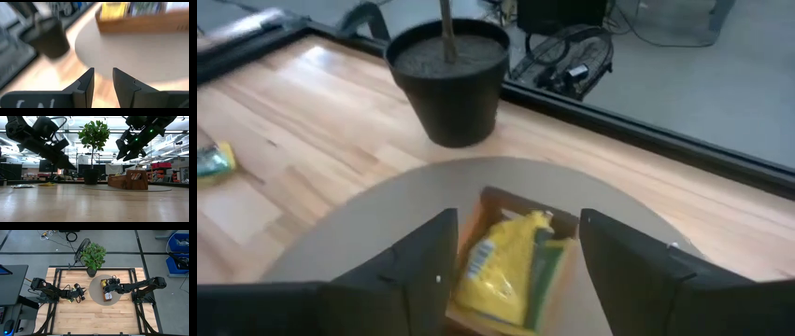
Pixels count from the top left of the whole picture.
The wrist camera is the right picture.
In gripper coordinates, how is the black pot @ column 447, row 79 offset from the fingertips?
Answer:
Left by 49 mm; up by 37 mm; forward by 164 mm
